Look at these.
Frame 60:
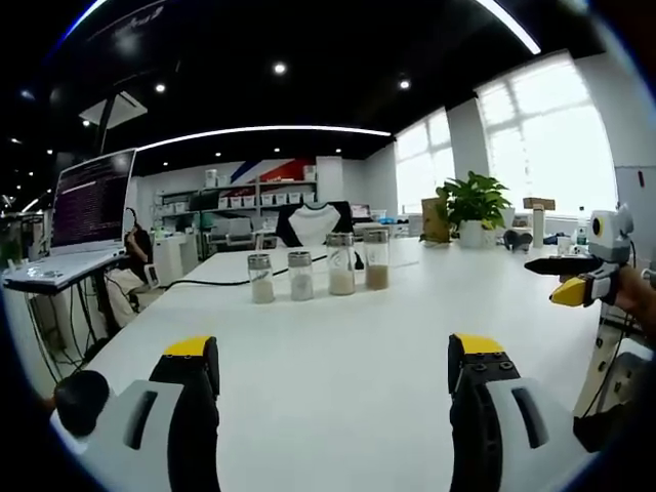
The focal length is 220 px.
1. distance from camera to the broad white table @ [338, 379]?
The broad white table @ [338, 379] lies at roughly 18 centimetres from the camera.
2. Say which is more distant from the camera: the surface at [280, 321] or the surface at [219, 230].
Out of the surface at [280, 321] and the surface at [219, 230], the one further from the camera is the surface at [219, 230].
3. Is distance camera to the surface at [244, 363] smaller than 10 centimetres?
no
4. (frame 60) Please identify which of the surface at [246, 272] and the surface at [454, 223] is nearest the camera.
From the camera's viewpoint, the closer of the surface at [246, 272] and the surface at [454, 223] is the surface at [246, 272].
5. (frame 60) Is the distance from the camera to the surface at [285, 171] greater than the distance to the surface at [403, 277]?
yes
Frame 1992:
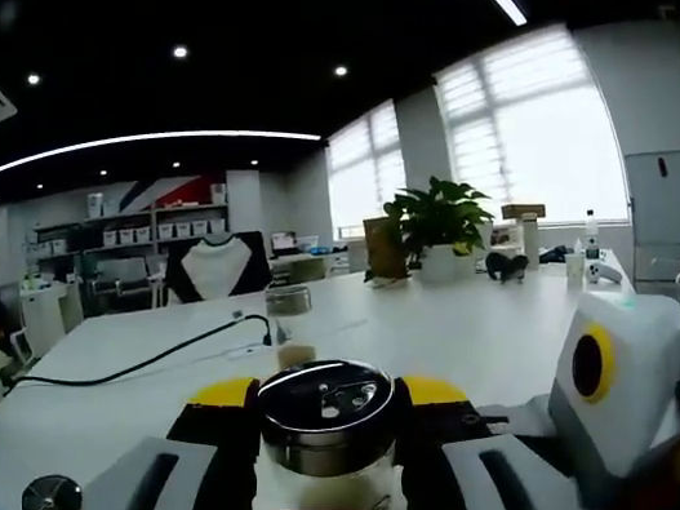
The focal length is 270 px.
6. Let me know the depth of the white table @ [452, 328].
The white table @ [452, 328] sits 45 centimetres from the camera.
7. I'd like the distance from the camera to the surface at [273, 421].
Looking through the camera, the surface at [273, 421] is about 8 centimetres away.
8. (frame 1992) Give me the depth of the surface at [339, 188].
The surface at [339, 188] has a depth from the camera of 431 centimetres.
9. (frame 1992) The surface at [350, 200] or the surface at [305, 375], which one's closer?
For the surface at [305, 375] versus the surface at [350, 200], closer to the camera is the surface at [305, 375].
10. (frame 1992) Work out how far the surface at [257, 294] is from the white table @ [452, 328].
In the real scene, the surface at [257, 294] and the white table @ [452, 328] are separated by 75 centimetres, point to point.
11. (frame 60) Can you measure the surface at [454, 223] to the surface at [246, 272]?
The real-world distance between the surface at [454, 223] and the surface at [246, 272] is approximately 91 centimetres.
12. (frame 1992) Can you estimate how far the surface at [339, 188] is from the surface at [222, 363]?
In the real scene, the surface at [222, 363] and the surface at [339, 188] are separated by 413 centimetres, point to point.
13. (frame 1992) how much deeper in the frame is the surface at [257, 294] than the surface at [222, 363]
Relative to the camera, the surface at [257, 294] is deeper than the surface at [222, 363] by 61 centimetres.
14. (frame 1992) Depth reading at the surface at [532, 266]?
The surface at [532, 266] lies at roughly 87 centimetres from the camera.
